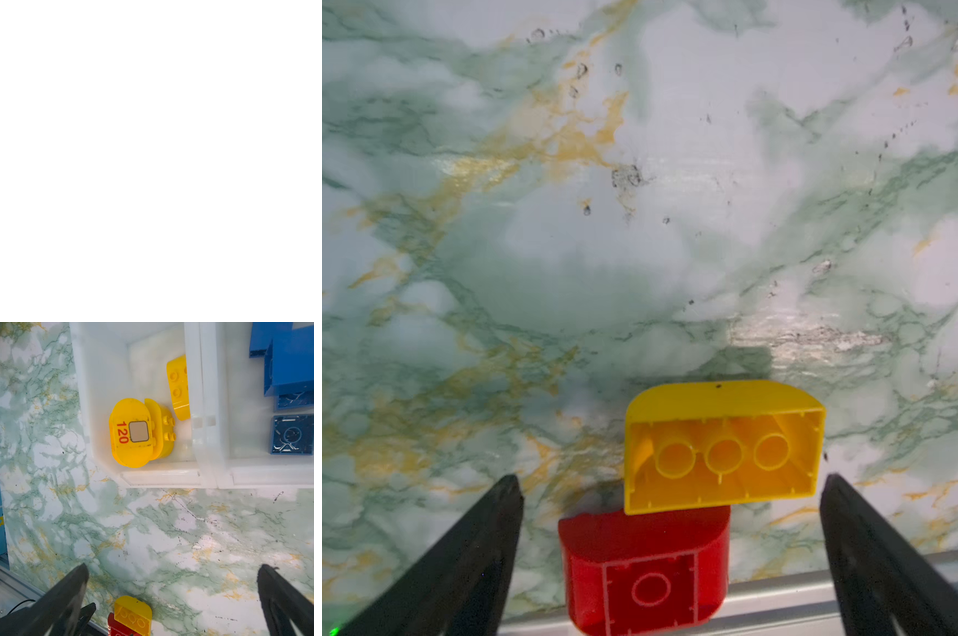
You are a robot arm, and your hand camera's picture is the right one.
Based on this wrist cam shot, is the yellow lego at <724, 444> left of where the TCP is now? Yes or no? no
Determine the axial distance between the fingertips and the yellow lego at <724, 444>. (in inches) approximately 1.0 in
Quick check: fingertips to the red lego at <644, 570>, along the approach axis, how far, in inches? approximately 0.4 in
